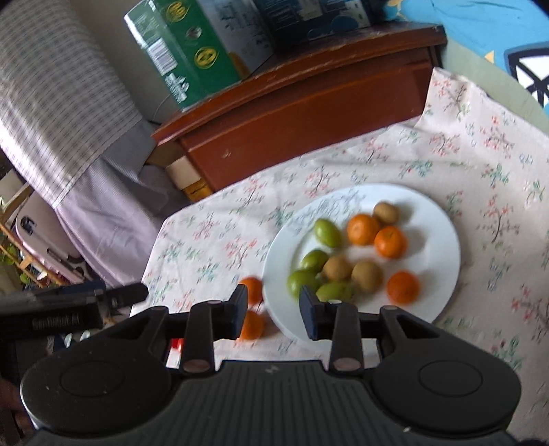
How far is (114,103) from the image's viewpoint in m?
0.507

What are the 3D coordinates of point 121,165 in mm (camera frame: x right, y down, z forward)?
(-354, -153, 518)

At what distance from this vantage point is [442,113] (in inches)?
11.26

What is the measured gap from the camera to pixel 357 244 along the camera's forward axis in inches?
9.76

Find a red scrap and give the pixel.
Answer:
(177, 344)

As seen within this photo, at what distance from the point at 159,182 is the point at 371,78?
1.701 feet

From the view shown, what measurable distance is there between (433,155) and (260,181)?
277 mm

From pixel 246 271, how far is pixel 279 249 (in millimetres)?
54

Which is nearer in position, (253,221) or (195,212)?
(253,221)

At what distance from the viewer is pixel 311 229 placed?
0.300m

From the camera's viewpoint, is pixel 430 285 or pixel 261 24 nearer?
pixel 430 285

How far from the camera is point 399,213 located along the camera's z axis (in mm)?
241

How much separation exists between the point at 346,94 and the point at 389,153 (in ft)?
0.357

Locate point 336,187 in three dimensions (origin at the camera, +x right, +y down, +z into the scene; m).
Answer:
(0.090, -0.059, 0.339)

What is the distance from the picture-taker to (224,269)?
0.334 m

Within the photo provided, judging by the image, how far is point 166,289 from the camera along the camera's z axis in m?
0.359

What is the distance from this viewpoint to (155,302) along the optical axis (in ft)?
1.144

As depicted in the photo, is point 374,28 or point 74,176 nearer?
point 374,28
